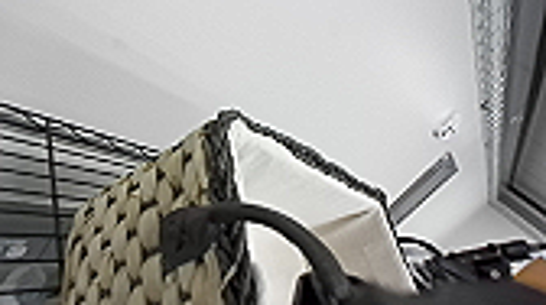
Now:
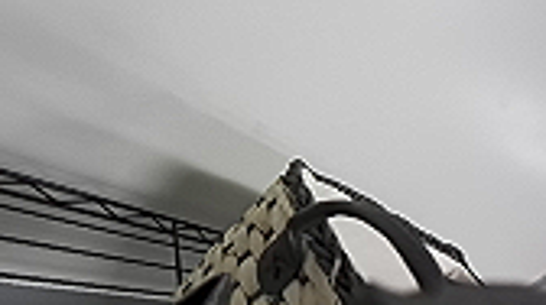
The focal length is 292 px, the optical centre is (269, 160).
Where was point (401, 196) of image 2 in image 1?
[265, 110]
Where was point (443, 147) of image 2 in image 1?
[291, 67]
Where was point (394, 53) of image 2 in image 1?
out of view
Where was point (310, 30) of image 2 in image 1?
out of view
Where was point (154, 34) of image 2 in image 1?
out of view
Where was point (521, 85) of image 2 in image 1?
[343, 15]
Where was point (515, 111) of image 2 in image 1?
[344, 38]
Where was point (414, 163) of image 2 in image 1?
[269, 80]
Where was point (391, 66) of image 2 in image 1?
out of view
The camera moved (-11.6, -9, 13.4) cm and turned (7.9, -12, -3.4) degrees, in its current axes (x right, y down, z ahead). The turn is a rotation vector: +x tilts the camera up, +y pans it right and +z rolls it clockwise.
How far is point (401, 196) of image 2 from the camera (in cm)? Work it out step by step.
In image 1: (265, 110)
Lens distortion: small
With the camera's turn undone = (265, 110) rotated by (-7.9, 12, 3.4) degrees = (328, 152)
Parallax in x = 328 - 401 = -73 px
Pixels from centre = 328 - 269 = 59 px
Depth = (focal length × move right - pixels from centre × move ahead) / parallax = (292 × (-11.6) - 59 × 13.4) / (-73) = (-3387.2 - 790.6) / (-73) = -4177.8 / (-73) = 57.2 cm
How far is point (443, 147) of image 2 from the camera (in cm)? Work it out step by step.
In image 1: (291, 67)
Lens distortion: small
With the camera's turn undone = (291, 67) rotated by (-7.9, 12, 3.4) degrees = (357, 110)
Parallax in x = 357 - 443 = -86 px
Pixels from centre = 357 - 269 = 88 px
Depth = (focal length × move right - pixels from centre × move ahead) / parallax = (292 × (-11.6) - 88 × 13.4) / (-86) = (-3387.2 - 1179.2) / (-86) = -4566.4 / (-86) = 53.1 cm
